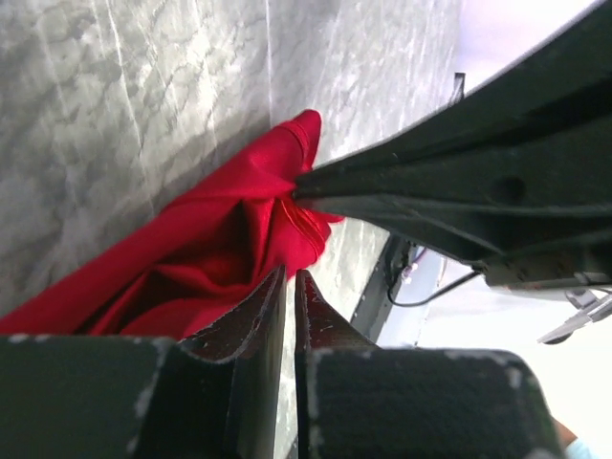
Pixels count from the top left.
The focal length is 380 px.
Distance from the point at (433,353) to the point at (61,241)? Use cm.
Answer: Straight line: 10.5 cm.
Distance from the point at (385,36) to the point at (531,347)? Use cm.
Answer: Straight line: 109.6 cm.
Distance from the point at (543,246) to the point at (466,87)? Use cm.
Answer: Straight line: 60.8 cm.
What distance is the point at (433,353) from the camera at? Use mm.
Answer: The point at (433,353) sits about 33 mm away.
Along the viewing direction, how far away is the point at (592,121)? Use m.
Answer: The depth is 0.081 m.
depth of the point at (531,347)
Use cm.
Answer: 106.7 cm or so.
